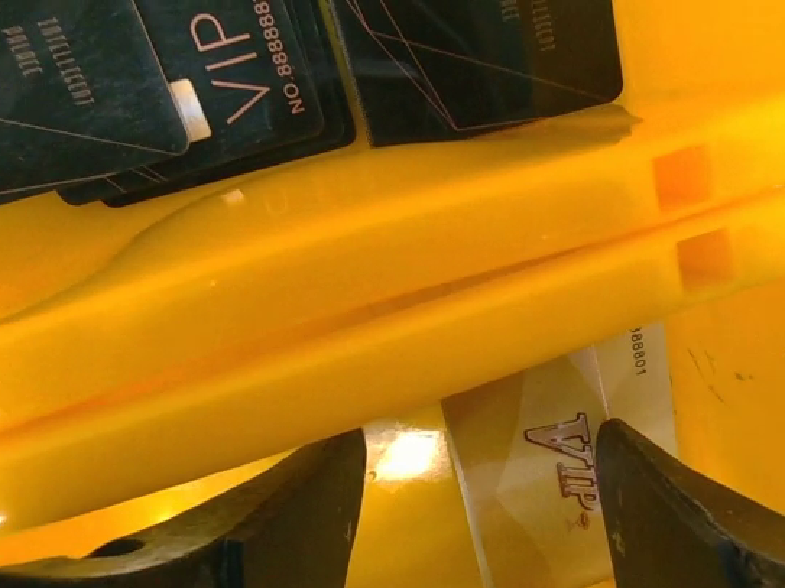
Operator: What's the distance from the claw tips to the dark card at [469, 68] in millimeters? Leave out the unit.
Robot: 79
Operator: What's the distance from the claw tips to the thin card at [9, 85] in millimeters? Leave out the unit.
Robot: 115
